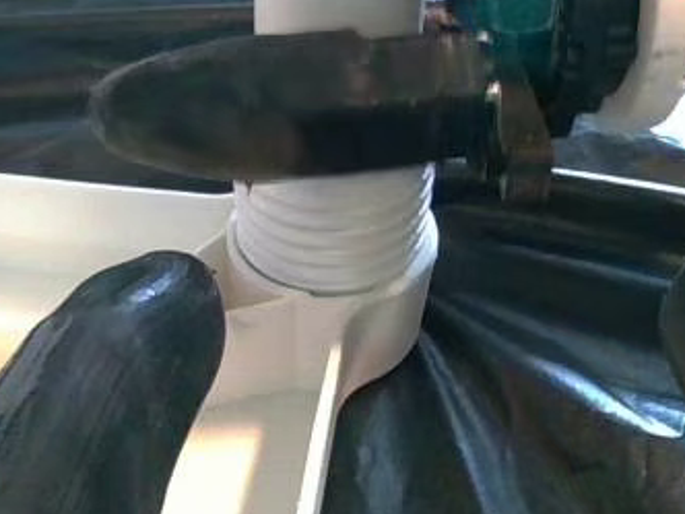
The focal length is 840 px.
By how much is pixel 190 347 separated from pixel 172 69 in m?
0.071

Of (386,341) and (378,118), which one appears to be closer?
(378,118)

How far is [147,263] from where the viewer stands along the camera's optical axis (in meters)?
0.101

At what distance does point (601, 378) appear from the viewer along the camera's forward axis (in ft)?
0.767

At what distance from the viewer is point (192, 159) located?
5.85 inches

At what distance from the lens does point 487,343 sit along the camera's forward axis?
0.244 m

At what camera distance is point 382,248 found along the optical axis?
202mm

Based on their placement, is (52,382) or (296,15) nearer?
(52,382)

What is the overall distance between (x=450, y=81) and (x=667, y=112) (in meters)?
0.050

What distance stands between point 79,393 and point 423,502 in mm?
149

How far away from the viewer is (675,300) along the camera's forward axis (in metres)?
0.102

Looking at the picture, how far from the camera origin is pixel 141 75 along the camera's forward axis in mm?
147

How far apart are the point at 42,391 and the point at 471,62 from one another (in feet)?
0.335

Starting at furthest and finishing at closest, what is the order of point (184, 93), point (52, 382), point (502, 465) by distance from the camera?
point (502, 465) > point (184, 93) > point (52, 382)

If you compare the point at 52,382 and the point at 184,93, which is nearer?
the point at 52,382

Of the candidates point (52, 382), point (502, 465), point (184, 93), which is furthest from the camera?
point (502, 465)

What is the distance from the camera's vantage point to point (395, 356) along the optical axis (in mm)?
227

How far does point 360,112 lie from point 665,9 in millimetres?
60

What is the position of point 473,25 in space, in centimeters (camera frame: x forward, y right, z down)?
(15.6, 2.5, -4.4)

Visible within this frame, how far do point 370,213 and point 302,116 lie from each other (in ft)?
0.176

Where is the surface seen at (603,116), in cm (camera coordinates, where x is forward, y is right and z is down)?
(17.3, 5.4, -2.9)

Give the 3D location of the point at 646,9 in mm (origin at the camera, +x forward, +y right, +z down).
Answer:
(152, 57, -46)

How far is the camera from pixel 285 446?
206 mm
